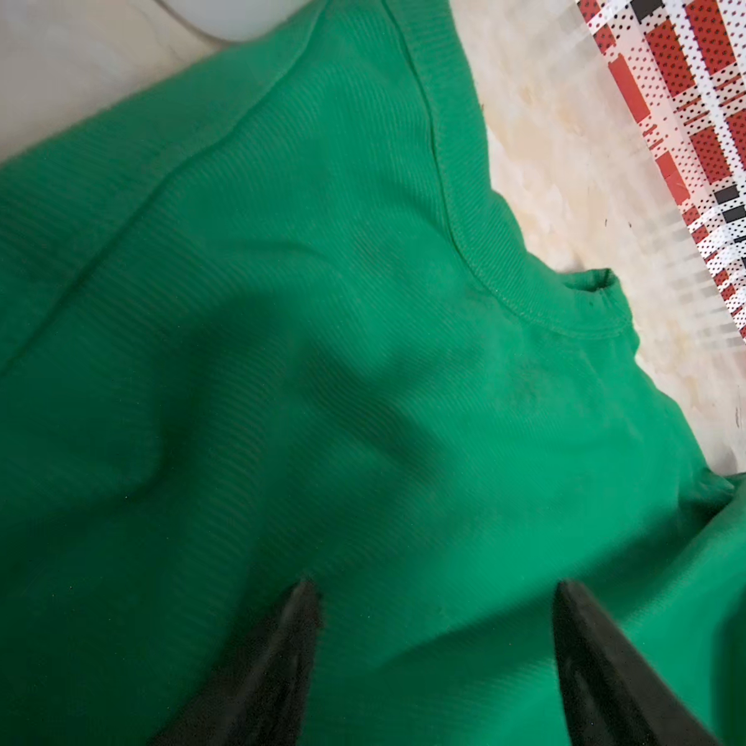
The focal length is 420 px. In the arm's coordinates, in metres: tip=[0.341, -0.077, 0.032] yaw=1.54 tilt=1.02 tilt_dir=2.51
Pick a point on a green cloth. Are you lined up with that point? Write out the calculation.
Green cloth: at (219, 359)
Where the gripper would land if it went straight down: (372, 599)
Offset right in the picture ≈ -0.046 m
Offset up in the picture ≈ 0.051 m
Picture right, in the arm's axes = (cos(yaw), sin(yaw)) = (cos(1.54), sin(1.54)) = (0.031, 1.000)
Picture up, in the arm's axes = (-sin(yaw), cos(yaw)) = (-1.000, 0.031)
Move = offset right · picture right + offset up · picture up = -0.046 · (0.031, 1.000) + 0.051 · (-1.000, 0.031) = (-0.052, -0.044) m
Target = tip + move = (0.341, -0.077) + (-0.052, -0.044) = (0.289, -0.121) m
Distance to move = √((-0.052)² + (-0.044)²) = 0.068 m
Lined up (within 0.02 m)? 0.068 ≥ 0.02, so no
